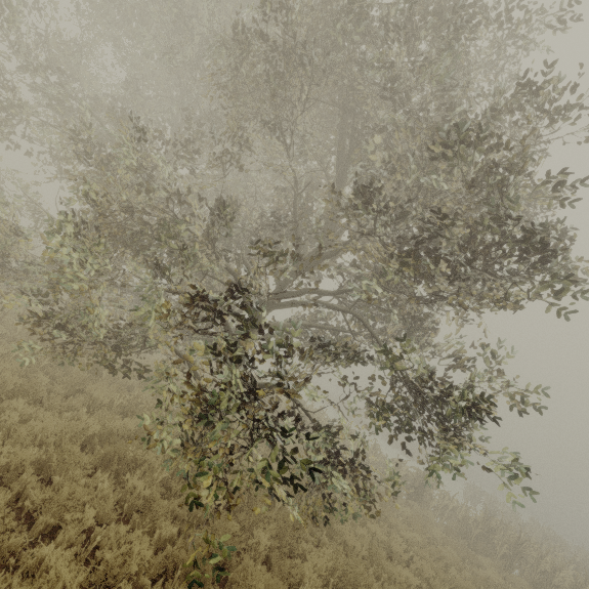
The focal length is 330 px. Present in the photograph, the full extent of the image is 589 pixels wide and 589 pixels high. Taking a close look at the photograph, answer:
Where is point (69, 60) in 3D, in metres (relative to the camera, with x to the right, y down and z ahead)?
(-7.46, -7.69, 10.71)

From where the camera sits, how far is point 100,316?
6058mm

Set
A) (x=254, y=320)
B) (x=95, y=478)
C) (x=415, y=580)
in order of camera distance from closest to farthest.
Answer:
(x=254, y=320)
(x=95, y=478)
(x=415, y=580)

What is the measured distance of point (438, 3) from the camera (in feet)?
21.1

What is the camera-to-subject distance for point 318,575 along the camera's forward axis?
6.23 meters

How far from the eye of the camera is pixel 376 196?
4979 mm

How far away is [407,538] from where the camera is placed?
10480 millimetres

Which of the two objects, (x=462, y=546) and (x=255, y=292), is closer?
(x=255, y=292)

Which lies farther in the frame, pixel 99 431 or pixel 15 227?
pixel 15 227

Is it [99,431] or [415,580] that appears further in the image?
[415,580]

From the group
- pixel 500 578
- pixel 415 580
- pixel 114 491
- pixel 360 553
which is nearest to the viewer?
pixel 114 491

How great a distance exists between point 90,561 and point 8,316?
8.78 metres

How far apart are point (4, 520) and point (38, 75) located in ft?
37.2

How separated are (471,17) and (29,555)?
34.9 feet

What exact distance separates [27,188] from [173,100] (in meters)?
6.53

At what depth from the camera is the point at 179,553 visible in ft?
14.7

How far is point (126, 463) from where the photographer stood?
6016 mm

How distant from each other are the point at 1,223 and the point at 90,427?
5.14m

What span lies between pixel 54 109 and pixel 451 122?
11668mm

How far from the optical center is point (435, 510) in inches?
652

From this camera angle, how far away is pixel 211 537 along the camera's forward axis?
338 centimetres
